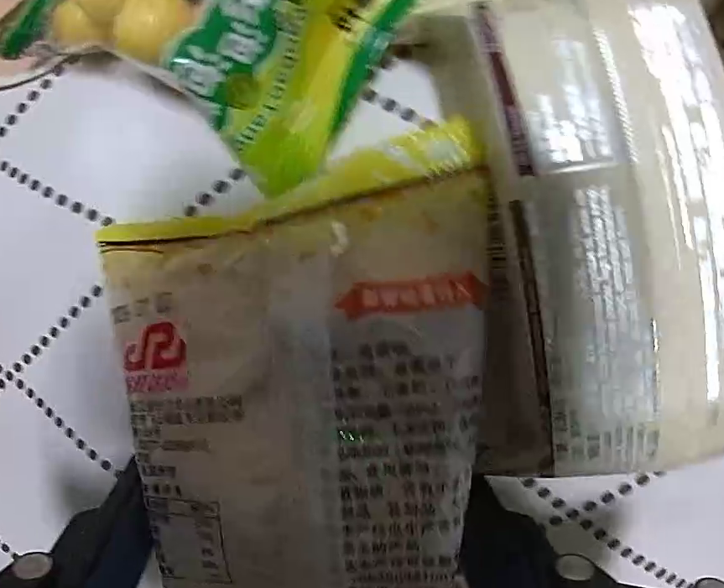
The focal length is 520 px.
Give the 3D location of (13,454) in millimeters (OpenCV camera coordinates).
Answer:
(-105, 48, 125)

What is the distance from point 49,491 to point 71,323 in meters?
0.054

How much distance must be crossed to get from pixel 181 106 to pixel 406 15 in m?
0.057

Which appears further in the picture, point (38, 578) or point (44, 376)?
point (44, 376)

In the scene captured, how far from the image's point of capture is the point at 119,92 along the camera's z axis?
113 millimetres

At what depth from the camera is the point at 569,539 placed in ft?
0.375

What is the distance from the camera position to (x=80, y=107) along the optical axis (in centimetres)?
11.4

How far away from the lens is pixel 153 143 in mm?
114

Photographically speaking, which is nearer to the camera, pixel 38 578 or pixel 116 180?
pixel 38 578

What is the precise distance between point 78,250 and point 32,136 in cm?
3.7

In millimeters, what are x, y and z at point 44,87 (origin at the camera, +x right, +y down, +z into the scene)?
(-85, -59, 115)

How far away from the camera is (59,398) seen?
0.122m

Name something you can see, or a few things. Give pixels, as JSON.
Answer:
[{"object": "white bag", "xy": [624, 231]}, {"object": "pale printed bag", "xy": [305, 424]}]

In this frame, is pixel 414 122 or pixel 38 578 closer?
pixel 38 578

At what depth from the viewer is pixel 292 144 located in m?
0.108

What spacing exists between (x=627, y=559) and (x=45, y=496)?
0.556ft

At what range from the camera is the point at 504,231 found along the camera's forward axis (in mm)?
92

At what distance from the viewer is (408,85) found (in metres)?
0.108
